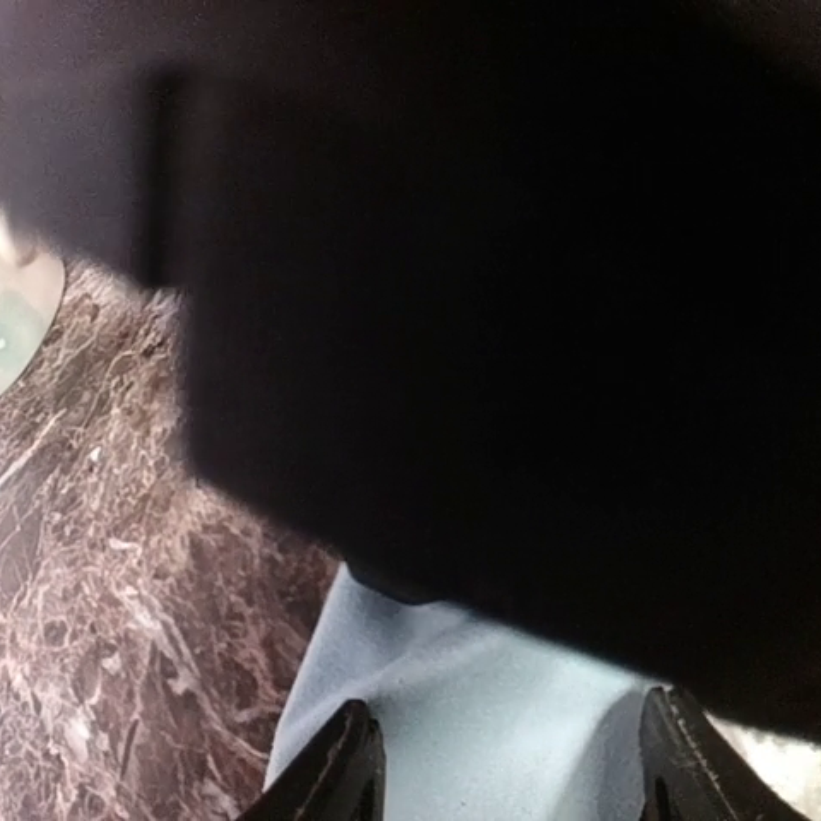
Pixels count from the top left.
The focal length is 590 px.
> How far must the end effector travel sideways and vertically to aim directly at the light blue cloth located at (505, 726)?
left 0.1 inches / down 0.2 inches
